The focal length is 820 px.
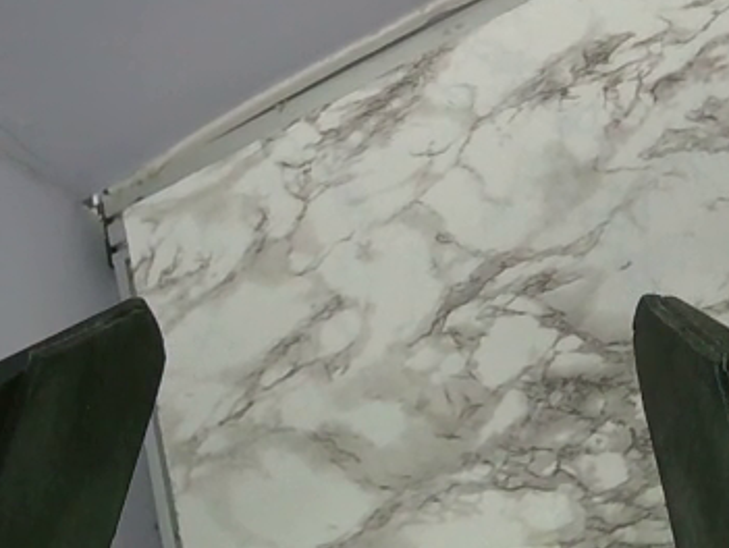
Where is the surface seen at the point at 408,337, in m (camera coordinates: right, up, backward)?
(0.031, -0.043, -0.567)

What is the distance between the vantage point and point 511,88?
595mm

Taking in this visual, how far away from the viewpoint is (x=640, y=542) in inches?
18.45

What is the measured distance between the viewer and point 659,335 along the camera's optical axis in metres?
0.133

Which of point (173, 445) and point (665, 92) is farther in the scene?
point (173, 445)

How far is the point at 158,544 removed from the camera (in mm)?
601

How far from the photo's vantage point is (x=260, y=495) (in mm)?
576

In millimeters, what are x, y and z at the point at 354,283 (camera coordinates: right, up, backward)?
(-7, -6, -597)

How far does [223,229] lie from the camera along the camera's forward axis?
26.01 inches

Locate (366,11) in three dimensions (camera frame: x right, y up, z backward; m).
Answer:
(0.002, 0.211, -0.644)

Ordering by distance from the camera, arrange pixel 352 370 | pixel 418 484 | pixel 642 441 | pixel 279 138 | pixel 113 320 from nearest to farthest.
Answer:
pixel 113 320 → pixel 642 441 → pixel 418 484 → pixel 352 370 → pixel 279 138

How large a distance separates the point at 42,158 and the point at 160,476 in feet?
0.921

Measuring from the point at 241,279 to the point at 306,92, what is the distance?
0.544 ft

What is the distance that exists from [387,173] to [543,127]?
0.122 meters

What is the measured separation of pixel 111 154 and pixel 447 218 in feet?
1.024

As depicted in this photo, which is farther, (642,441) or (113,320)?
(642,441)

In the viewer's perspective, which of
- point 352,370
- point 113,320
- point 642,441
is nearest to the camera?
point 113,320

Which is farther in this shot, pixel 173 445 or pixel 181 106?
pixel 181 106

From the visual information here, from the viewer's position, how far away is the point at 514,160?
57.6 centimetres

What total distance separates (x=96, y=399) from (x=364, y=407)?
446 mm

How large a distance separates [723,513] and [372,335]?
47.4 centimetres

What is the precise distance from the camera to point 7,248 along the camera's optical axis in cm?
63.4

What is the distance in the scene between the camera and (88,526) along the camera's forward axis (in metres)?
0.124
